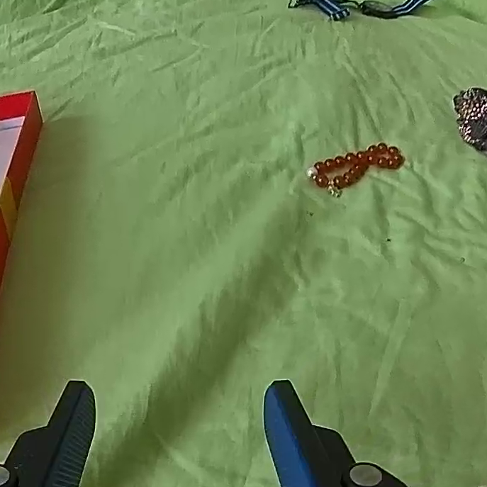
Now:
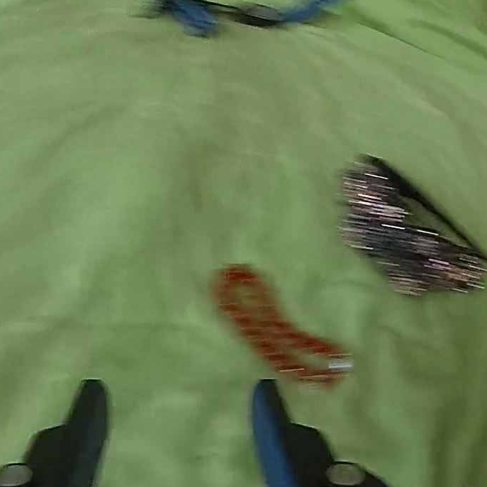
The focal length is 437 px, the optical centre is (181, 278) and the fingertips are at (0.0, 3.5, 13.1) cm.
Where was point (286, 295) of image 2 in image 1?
[424, 162]
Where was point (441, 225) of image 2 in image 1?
out of view
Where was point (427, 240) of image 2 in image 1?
out of view
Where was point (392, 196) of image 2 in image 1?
out of view
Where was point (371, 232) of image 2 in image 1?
[478, 127]
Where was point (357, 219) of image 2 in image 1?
[467, 119]
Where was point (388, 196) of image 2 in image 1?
[486, 103]
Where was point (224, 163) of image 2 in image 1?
[372, 91]
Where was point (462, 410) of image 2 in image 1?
out of view
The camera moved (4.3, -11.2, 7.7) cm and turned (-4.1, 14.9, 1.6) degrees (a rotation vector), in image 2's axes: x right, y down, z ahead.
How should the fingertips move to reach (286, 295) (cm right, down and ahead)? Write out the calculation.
In image 1: (424, 162)
Lens distortion: too large to triangulate
Depth by eye: about 21.0 cm
Right of the camera = (x - centre x) * depth / focal length = (286 - 181) * 21.0 / 437 = 5.0 cm
Down from the camera = (y - centre y) * depth / focal length = (295 - 278) * 21.0 / 437 = 0.8 cm
From the fingertips = (right, down, depth) - fingertips = (5.0, 0.8, 21.0) - (0.0, 3.5, 13.1) = (5.0, -2.7, 7.9) cm
Is that point where the fingertips would close? no
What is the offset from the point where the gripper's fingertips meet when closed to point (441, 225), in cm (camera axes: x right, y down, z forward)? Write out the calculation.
In image 1: out of view, so can't triangulate
Depth by eye: about 20.5 cm
Right of the camera: about 14.1 cm
Down from the camera: about -2.9 cm
From the fingertips = (right, down, depth) - fingertips = (14.1, -2.9, 20.5) - (0.0, 3.5, 13.1) = (14.1, -6.4, 7.4) cm
Is that point where the fingertips would close? no
